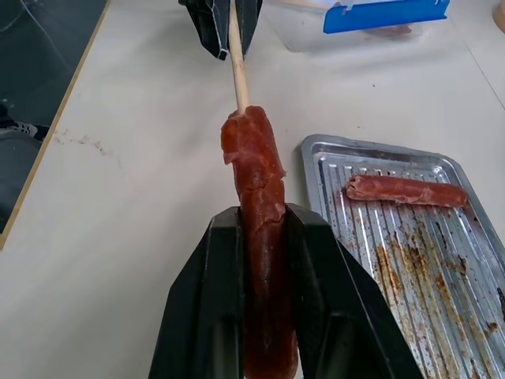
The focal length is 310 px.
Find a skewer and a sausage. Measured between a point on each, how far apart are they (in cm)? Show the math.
Skewer: at (235, 43), depth ≈ 12.4 cm
Sausage: at (361, 187), depth ≈ 22.0 cm
Offset across the image ≈ 10.3 cm
Depth offset = 22.0 - 12.4 = 9.6 cm
Total distance = √(offset across the image² + depth offset²) = √(10.3² + 9.6²) = 14.1 cm
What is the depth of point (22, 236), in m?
0.172
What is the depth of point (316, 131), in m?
0.263
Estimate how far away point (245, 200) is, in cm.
8.8
